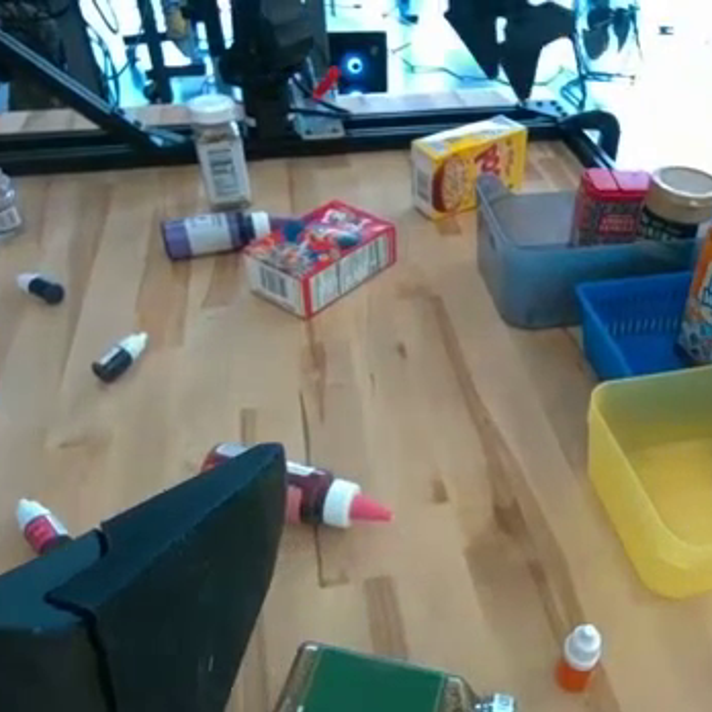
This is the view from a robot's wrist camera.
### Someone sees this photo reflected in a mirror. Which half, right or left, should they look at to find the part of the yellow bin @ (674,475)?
left

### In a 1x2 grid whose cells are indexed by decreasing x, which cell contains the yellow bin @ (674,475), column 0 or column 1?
column 0

